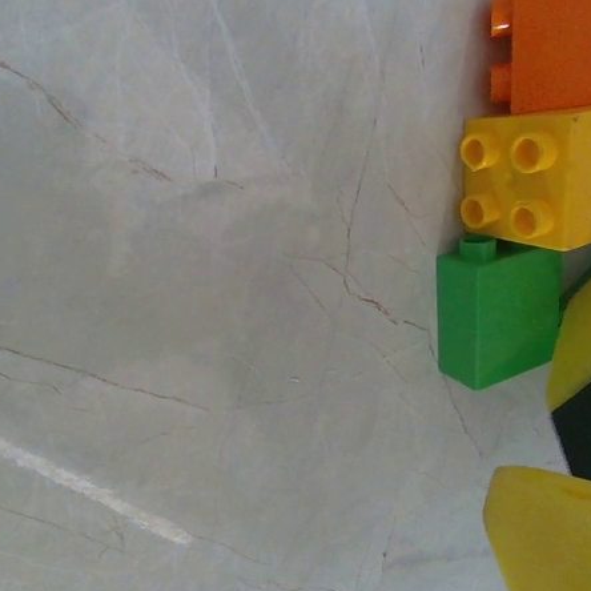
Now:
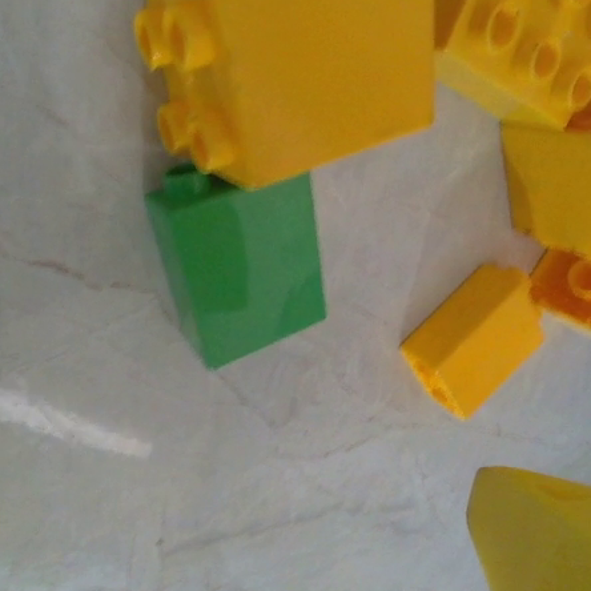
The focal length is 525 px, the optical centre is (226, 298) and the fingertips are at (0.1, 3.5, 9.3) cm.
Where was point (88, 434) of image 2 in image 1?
[361, 443]
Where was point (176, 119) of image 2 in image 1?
[488, 204]
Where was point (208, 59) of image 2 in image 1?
[547, 166]
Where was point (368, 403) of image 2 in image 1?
[548, 449]
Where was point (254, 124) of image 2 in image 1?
[572, 209]
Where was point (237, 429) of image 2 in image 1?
[457, 455]
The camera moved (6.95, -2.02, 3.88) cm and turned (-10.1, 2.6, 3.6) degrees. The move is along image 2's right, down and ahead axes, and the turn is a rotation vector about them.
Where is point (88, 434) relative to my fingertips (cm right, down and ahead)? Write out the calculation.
Match in image 1: (361, 443)
Lens distortion: small
With the camera's turn undone = (361, 443) rotated by (10.1, -2.6, -3.6) degrees = (338, 339)
Shift in x = 338 − 88 = 250 px
Pixels from centre = 338 − 226 = 112 px
Depth = (focal length × move right − pixels from centre × move ahead) / shift = (525 × 6.95 − 112 × 3.88) / 250 = (3648.75 − 434.56) / 250 = 3214.19 / 250 = 12.9 cm
Right of the camera = (x − centre x) × depth / focal length = (88 − 226) × 12.9 / 525 = -3.4 cm
Down from the camera = (y − centre y) × depth / focal length = (434 − 298) × 12.9 / 525 = 3.3 cm
Offset = (right, down, depth) − fingertips = (-3.4, 3.3, 12.9) − (0.1, 3.5, 9.3) = (-3.5, -0.2, 3.6) cm
Between the fingers? no
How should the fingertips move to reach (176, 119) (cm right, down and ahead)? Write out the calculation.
Match in image 1: (488, 204)
Lens distortion: small
With the camera's turn undone = (488, 204) rotated by (10.1, -2.6, -3.6) degrees = (462, 91)
Shift in x = 462 − 176 = 286 px
Pixels from centre = 462 − 226 = 236 px
Depth = (focal length × move right − pixels from centre × move ahead) / shift = (525 × 6.95 − 236 × 3.88) / 286 = (3648.75 − 915.68) / 286 = 2733.07 / 286 = 9.6 cm
Right of the camera = (x − centre x) × depth / focal length = (176 − 226) × 9.6 / 525 = -0.9 cm
Down from the camera = (y − centre y) × depth / focal length = (119 − 298) × 9.6 / 525 = -3.3 cm
Offset = (right, down, depth) − fingertips = (-0.9, -3.3, 9.6) − (0.1, 3.5, 9.3) = (-1.0, -6.8, 0.3) cm
Between the fingers? no
